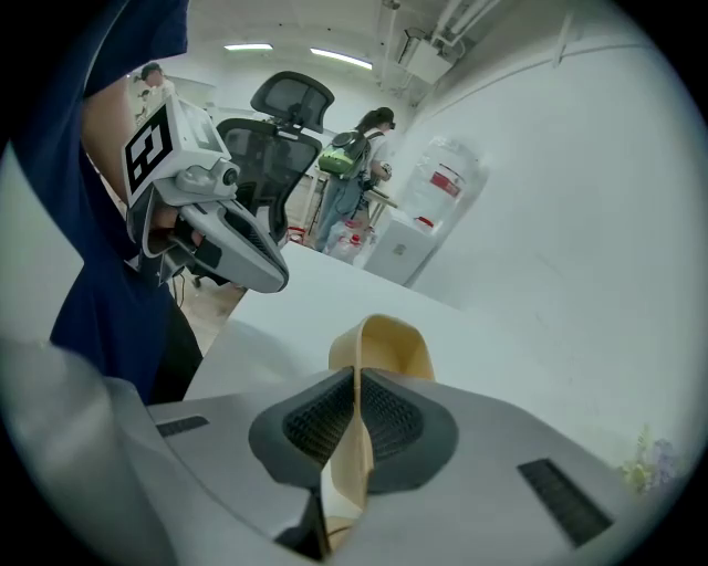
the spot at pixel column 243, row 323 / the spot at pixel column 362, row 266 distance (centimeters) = 78.7
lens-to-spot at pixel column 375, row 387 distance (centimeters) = 9.0
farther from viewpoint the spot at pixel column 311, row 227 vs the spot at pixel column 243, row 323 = spot at pixel column 311, row 227
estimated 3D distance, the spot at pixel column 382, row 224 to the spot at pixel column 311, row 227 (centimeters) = 155.4
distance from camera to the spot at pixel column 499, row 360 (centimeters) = 34.9
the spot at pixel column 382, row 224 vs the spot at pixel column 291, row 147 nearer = spot at pixel column 291, row 147
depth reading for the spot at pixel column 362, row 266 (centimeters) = 95.5
